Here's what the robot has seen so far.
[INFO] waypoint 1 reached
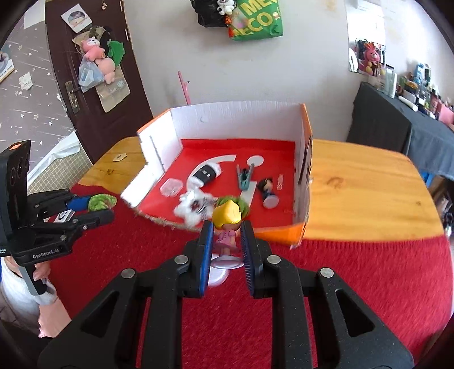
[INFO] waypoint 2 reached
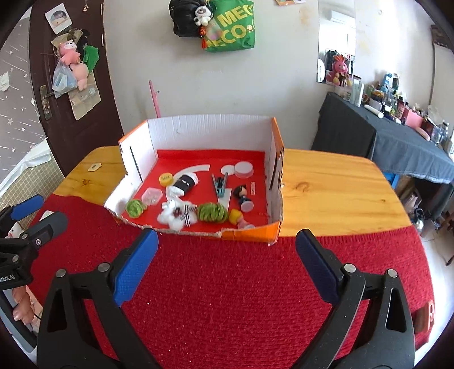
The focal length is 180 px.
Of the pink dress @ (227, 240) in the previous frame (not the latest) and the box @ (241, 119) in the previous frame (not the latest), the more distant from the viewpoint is the box.
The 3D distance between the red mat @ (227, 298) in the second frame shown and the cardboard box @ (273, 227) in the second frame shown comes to 10.6 cm.
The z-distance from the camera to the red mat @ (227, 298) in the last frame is 18.0 cm.
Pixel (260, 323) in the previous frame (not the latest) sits 13.7 cm from the camera.
